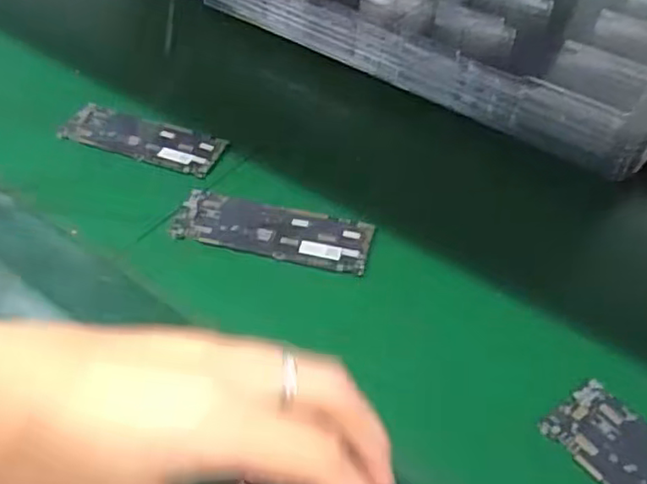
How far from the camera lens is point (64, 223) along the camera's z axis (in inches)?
15.31

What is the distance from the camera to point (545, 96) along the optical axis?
447 millimetres

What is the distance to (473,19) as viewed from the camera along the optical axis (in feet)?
1.724

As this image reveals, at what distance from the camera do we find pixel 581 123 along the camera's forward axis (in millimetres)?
436

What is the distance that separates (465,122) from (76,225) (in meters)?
0.289

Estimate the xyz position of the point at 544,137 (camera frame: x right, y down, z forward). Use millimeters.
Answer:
(153, -73, 449)

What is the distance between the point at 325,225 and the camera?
1.321 ft

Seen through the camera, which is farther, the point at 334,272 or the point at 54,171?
the point at 54,171

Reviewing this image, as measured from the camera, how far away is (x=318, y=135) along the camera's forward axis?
0.533 metres

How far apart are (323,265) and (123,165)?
16.8 cm

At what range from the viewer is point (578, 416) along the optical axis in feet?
1.042

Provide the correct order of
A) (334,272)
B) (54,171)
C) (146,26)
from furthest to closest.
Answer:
(146,26)
(54,171)
(334,272)

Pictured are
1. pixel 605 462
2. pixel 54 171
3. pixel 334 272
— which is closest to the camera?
pixel 605 462

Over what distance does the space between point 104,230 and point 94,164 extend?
6.9 cm

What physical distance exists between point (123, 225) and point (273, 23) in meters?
0.266

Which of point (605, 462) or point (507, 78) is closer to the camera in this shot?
point (605, 462)

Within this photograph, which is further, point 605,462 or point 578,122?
point 578,122

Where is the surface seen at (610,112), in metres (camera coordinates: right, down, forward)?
(0.189, -0.086, 0.430)

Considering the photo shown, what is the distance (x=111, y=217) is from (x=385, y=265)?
7.00 inches

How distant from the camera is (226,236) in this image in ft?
1.292

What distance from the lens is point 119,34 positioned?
683 mm

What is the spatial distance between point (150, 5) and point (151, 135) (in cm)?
26.7

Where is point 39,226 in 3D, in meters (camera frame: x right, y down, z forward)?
(-0.180, -0.010, 0.384)
